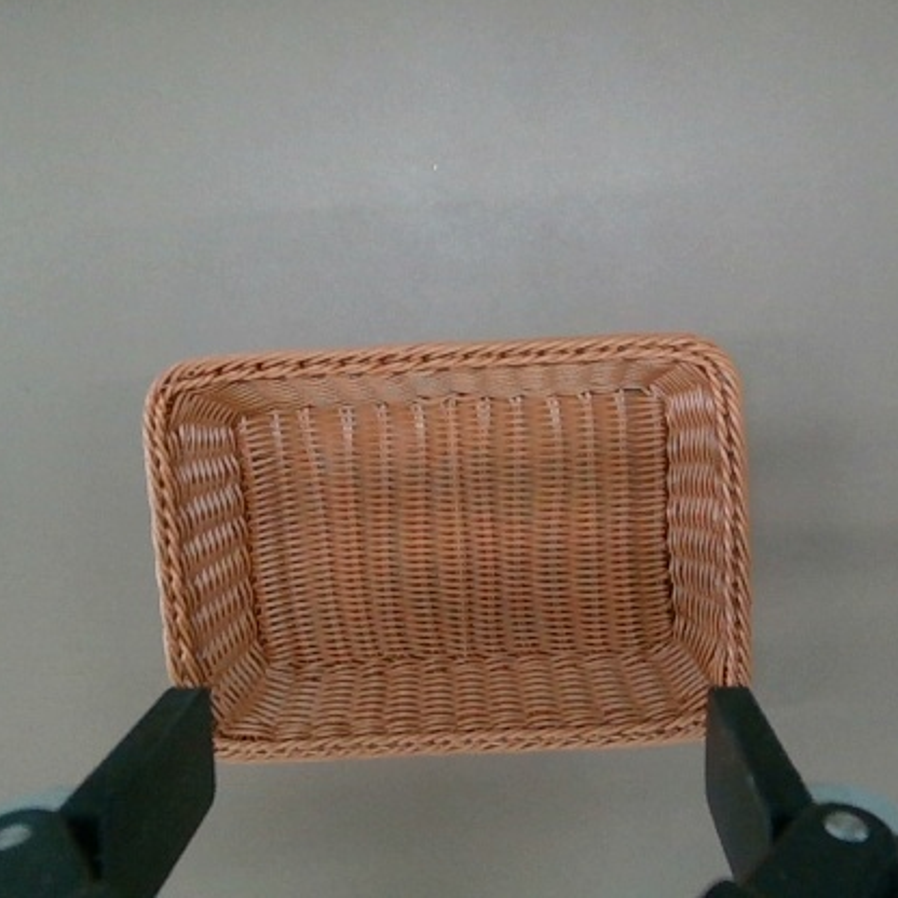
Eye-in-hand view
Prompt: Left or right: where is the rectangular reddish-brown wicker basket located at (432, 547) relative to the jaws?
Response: Left

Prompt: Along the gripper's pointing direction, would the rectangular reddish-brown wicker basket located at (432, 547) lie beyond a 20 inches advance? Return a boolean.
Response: False

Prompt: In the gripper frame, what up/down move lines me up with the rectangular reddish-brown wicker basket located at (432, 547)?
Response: 2.9 inches down

